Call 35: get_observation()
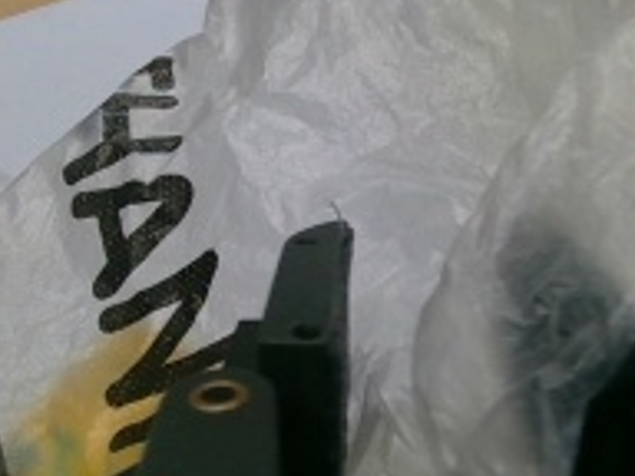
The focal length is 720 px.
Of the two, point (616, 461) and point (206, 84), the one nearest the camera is point (616, 461).
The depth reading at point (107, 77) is forty centimetres.
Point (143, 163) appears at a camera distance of fifteen centimetres.
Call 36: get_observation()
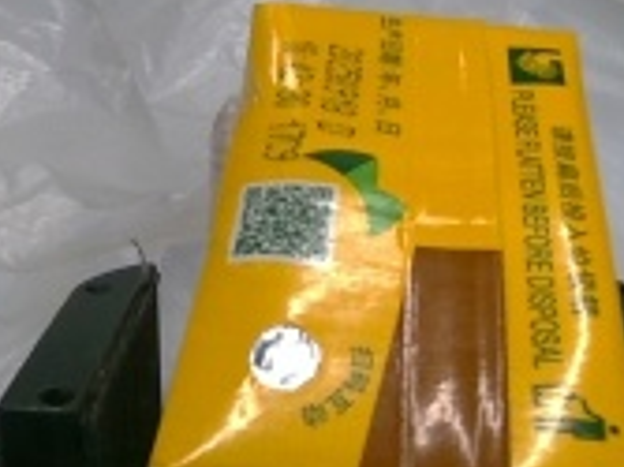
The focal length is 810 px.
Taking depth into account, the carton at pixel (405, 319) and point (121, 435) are three centimetres apart.
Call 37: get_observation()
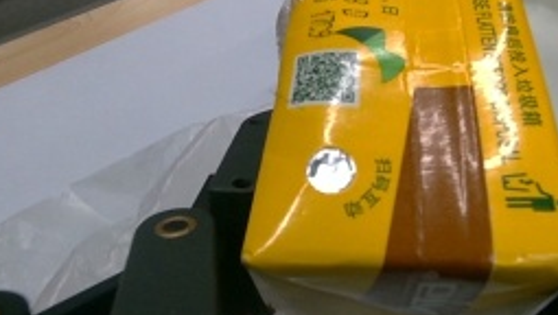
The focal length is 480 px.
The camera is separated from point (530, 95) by seven centimetres.
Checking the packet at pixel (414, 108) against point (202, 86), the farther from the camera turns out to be point (202, 86).
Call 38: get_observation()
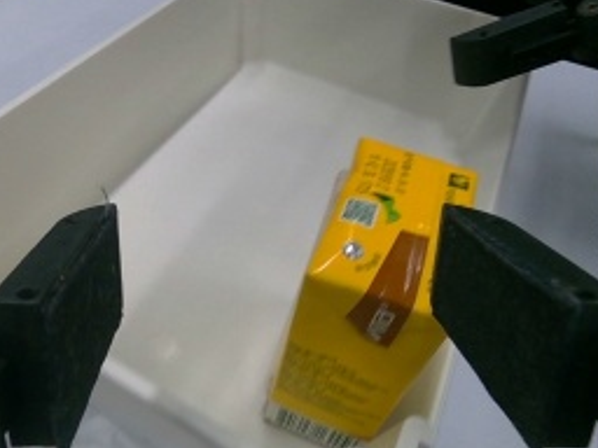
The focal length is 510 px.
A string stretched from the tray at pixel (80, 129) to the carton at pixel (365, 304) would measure seventeen centimetres.
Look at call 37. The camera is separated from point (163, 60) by forty-three centimetres.
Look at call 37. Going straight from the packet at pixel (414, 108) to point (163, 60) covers thirty-nine centimetres.
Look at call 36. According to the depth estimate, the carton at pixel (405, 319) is seven centimetres from the camera.
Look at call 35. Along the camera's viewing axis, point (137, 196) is fifteen centimetres out.
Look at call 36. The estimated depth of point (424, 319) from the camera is seven centimetres.
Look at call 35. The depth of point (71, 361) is thirteen centimetres.
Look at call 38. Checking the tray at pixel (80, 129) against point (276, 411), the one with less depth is point (276, 411).
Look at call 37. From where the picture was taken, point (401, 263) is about six centimetres away.
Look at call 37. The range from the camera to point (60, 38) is forty-nine centimetres.
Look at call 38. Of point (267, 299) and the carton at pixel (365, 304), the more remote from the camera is point (267, 299).
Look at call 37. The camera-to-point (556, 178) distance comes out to six centimetres.
